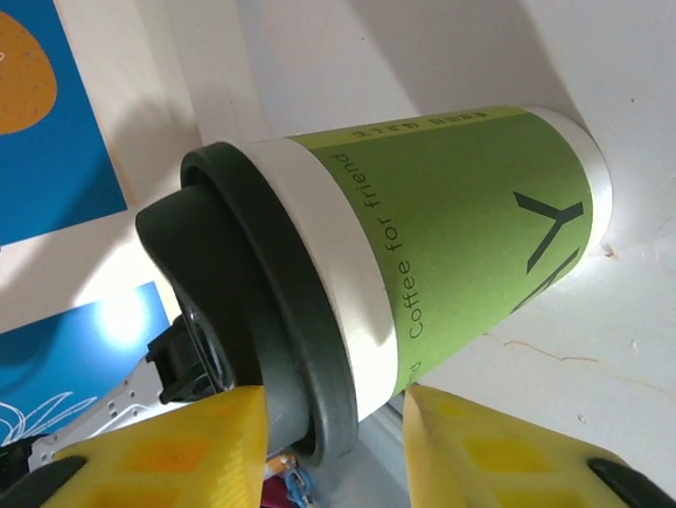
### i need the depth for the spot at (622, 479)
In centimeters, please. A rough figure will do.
The camera is 6 cm from the spot at (622, 479).

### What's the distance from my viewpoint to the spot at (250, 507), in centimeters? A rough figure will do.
8 cm.

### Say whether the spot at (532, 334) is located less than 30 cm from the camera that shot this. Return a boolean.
True

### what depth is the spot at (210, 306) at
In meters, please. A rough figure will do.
0.09 m.

